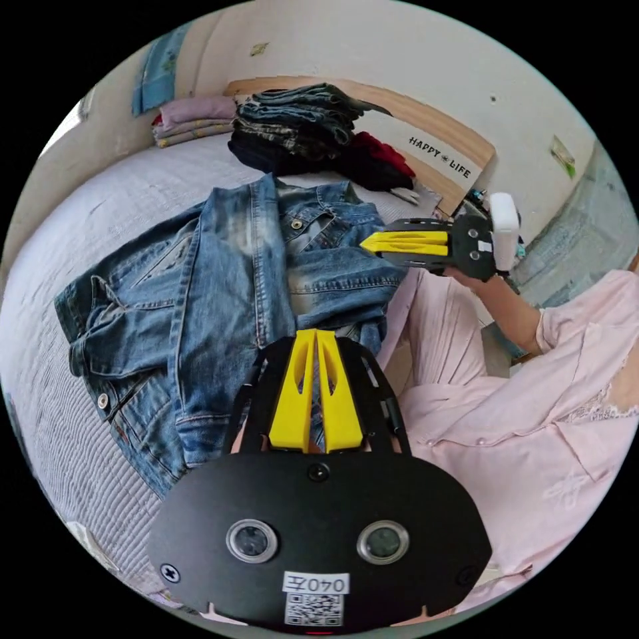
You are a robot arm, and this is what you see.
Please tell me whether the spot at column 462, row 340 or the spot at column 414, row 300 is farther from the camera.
The spot at column 414, row 300
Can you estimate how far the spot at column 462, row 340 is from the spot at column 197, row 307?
Approx. 48.7 centimetres
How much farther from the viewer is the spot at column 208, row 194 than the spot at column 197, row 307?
Approx. 19.3 centimetres
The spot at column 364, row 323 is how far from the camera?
Approx. 28.1 centimetres
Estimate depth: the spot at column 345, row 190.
Approx. 45.0 centimetres
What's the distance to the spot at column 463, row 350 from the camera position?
Approx. 34.0 centimetres
